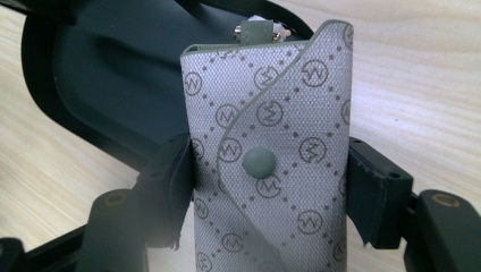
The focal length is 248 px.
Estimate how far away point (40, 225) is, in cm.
26.6
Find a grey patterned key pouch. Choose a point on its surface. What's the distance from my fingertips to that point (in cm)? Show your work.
Where the fingertips would meet: pixel (259, 149), depth ≈ 11.2 cm
Grey patterned key pouch: pixel (269, 153), depth ≈ 7.7 cm
Ahead = object depth - fingertip depth = 7.7 - 11.2 = -3.5 cm
Right of the fingertips ≈ 0.0 cm
Down from the fingertips ≈ -0.1 cm
Total distance = √(ahead² + right² + down²) = √((-3.5)² + 0.0² + (-0.1)²) = 3.5 cm
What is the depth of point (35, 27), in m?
0.243
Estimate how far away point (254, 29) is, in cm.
8.2
